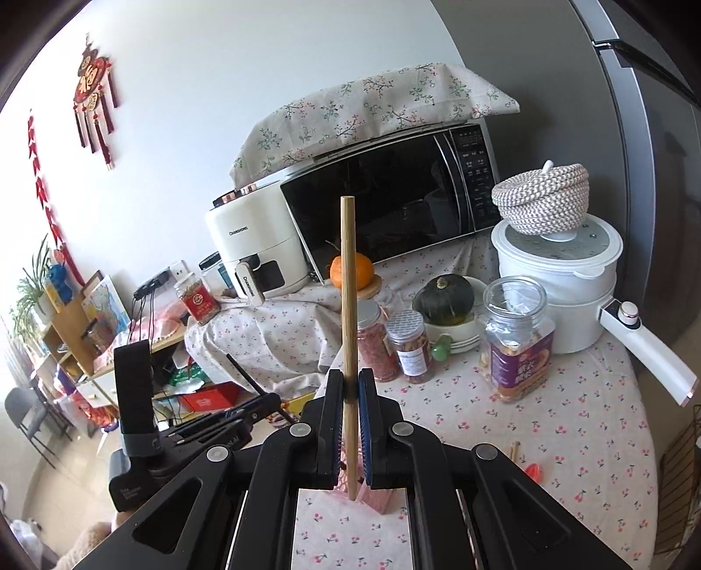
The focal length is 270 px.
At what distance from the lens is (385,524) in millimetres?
262

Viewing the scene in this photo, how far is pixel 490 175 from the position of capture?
47.5cm

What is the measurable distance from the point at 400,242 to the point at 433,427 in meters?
0.387

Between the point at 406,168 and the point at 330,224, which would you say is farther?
the point at 330,224

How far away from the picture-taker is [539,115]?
0.384 meters

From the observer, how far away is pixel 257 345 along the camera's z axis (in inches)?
27.67

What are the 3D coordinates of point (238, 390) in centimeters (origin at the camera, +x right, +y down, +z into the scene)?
(-50.3, 36.3, 108.5)

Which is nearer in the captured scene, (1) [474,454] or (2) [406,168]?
(1) [474,454]

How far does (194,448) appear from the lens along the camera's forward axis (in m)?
0.133

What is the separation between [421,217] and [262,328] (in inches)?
18.77

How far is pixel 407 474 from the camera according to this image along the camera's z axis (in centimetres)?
6.2

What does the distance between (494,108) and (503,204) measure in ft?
0.746

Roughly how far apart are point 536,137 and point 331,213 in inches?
21.31

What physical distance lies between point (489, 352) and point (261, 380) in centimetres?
64.4

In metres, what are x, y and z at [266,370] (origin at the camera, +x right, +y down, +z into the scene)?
(-0.251, 0.179, 0.743)

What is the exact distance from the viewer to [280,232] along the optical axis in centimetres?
63.6

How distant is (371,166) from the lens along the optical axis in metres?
0.479

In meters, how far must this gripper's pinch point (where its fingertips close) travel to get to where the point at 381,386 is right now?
0.354

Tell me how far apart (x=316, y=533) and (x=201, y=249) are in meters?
0.979

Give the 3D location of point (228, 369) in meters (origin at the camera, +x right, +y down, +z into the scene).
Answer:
(-0.372, 0.184, 0.736)

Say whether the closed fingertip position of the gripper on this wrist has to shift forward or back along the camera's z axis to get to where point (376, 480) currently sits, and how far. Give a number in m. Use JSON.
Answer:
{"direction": "back", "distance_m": 0.066}

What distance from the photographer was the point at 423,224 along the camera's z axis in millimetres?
551

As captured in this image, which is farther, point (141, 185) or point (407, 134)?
point (141, 185)

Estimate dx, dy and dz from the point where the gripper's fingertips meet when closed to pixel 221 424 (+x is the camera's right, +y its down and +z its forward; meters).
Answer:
(-0.100, 0.051, 0.043)

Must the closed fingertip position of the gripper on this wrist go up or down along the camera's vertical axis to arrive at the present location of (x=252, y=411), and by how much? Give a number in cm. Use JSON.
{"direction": "down", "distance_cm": 5.3}

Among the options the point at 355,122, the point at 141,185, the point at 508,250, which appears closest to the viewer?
the point at 508,250

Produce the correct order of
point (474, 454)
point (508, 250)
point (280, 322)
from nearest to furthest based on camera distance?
point (474, 454) < point (508, 250) < point (280, 322)
